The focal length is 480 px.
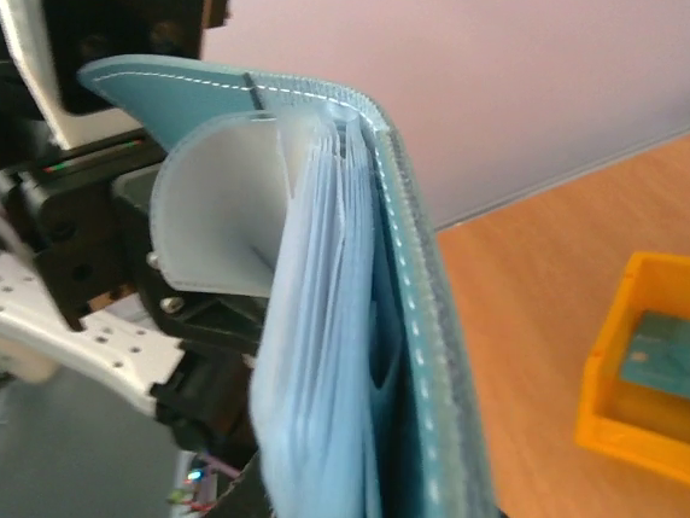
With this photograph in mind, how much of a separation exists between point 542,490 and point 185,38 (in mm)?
412

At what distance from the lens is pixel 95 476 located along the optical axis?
0.56 metres

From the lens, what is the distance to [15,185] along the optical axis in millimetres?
137

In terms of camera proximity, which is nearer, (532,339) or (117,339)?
(117,339)

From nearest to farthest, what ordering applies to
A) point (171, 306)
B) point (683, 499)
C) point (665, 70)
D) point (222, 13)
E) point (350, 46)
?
point (222, 13) < point (171, 306) < point (683, 499) < point (350, 46) < point (665, 70)

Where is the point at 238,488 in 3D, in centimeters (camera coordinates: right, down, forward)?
(-1.4, 3.1, 6.3)

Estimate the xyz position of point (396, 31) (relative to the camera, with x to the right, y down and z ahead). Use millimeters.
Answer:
(62, -272, 569)

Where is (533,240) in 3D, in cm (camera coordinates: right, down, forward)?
(23.8, -2.3, 59.2)

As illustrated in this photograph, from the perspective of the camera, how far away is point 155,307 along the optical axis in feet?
0.55

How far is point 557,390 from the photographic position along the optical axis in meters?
0.44

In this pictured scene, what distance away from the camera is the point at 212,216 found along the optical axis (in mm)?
129

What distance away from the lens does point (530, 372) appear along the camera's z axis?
1.526 ft

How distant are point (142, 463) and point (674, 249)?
2.121 ft

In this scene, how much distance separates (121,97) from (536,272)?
51.7 centimetres

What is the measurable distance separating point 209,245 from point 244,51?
49.4 centimetres

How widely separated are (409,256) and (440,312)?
1.0 cm

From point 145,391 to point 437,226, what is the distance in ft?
1.64

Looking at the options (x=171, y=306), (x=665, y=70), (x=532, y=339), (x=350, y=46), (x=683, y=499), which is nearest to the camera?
(x=171, y=306)

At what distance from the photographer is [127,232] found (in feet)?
0.49

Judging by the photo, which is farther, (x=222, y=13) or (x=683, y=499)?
(x=683, y=499)

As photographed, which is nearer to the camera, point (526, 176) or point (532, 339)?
point (532, 339)

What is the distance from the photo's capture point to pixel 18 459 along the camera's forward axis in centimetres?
62.4

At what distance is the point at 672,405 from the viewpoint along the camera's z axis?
1.285 ft
